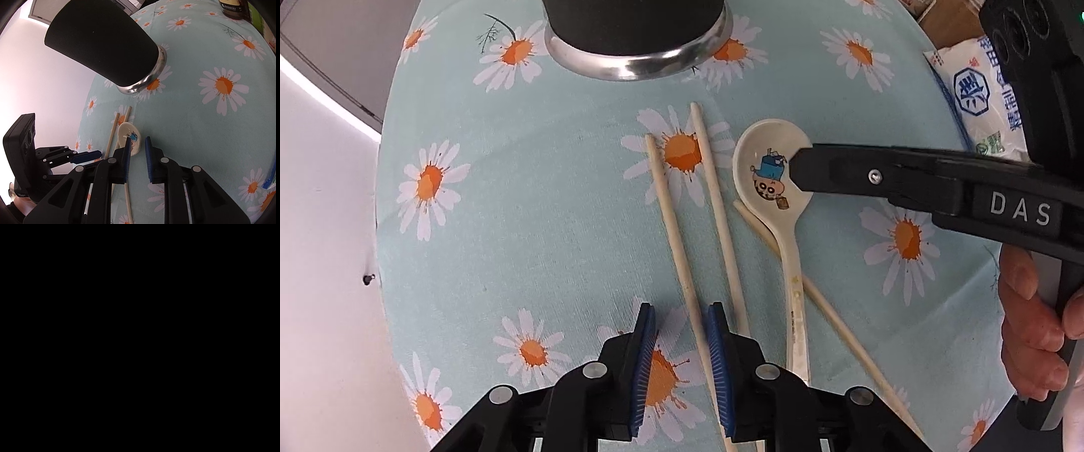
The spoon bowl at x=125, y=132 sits 5.7 inches from the camera.
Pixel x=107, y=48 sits 4.1 inches from the camera.
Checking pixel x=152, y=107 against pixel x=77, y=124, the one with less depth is pixel x=152, y=107.
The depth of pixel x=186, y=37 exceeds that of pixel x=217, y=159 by 2.4 inches.
